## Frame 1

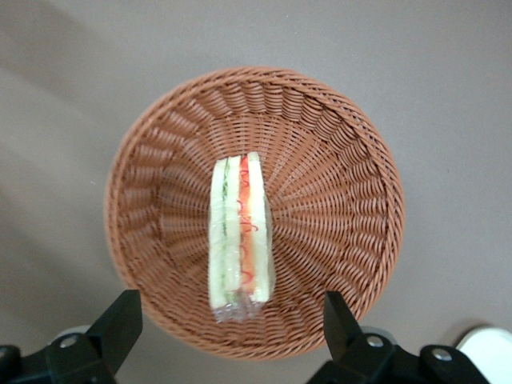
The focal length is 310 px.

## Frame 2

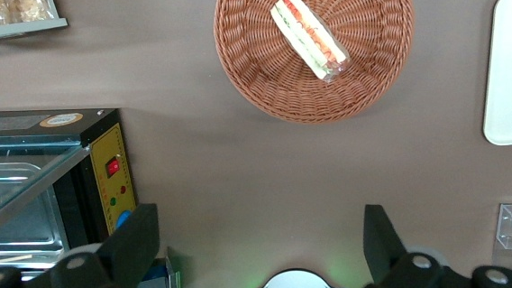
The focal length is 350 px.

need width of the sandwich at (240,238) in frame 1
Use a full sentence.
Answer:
A gripper closing on the sandwich at (240,238) in frame 1 needs an opening of about 5.3 centimetres.
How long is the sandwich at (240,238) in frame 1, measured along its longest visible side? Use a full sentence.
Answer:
Along its longest axis, the sandwich at (240,238) in frame 1 measures 15.3 centimetres.
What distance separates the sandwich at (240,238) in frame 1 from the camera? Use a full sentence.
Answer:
The camera sees the sandwich at (240,238) in frame 1 at a depth of 25.6 centimetres.
